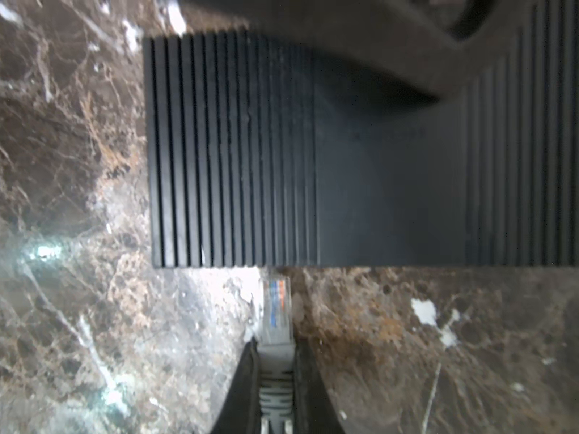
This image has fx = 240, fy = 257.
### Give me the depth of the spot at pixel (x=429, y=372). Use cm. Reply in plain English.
Seen from the camera, the spot at pixel (x=429, y=372) lies at a depth of 9.5 cm.

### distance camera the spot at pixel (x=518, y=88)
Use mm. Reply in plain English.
The camera is separated from the spot at pixel (x=518, y=88) by 65 mm.

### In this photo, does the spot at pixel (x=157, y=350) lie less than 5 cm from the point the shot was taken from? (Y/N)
N

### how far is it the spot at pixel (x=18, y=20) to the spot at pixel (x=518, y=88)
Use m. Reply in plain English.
Measured in 3D, the distance from the spot at pixel (x=18, y=20) to the spot at pixel (x=518, y=88) is 0.190 m.

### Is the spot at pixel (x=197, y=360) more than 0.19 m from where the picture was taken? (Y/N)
N

